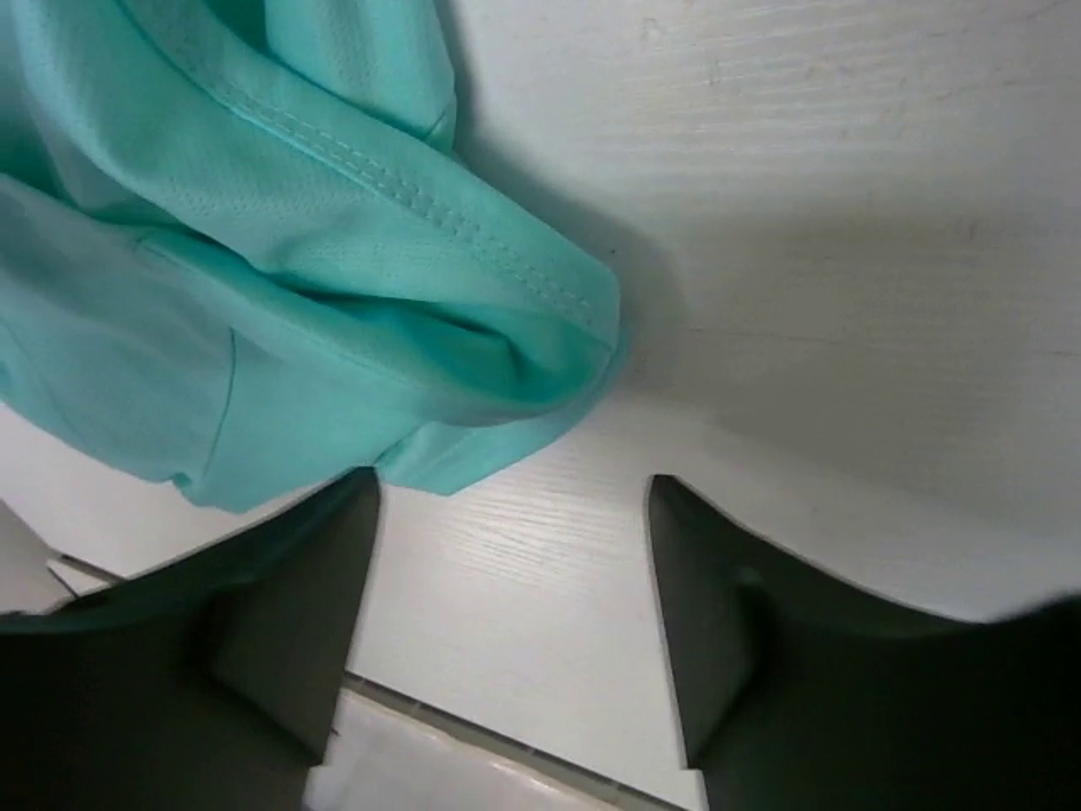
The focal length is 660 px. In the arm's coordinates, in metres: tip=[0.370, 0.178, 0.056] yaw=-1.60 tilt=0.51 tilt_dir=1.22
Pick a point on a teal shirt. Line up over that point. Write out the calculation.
Teal shirt: pixel (264, 291)
Going straight down, the gripper lands at: (584, 398)
Gap right in the picture ≈ -0.067 m
Gap up in the picture ≈ 0.031 m
Picture right, in the arm's axes = (cos(yaw), sin(yaw)) = (cos(-1.60), sin(-1.60)) = (-0.029, -1.000)
Picture up, in the arm's axes = (-sin(yaw), cos(yaw)) = (1.000, -0.029)
Move = gap right · picture right + gap up · picture up = -0.067 · (-0.029, -1.000) + 0.031 · (1.000, -0.029) = (0.033, 0.066) m
Goal = tip + move = (0.370, 0.178) + (0.033, 0.066) = (0.403, 0.244) m
Distance to move = √(0.033² + 0.066²) = 0.074 m
Already lined up (within 0.02 m)? 0.074 ≥ 0.02, so no
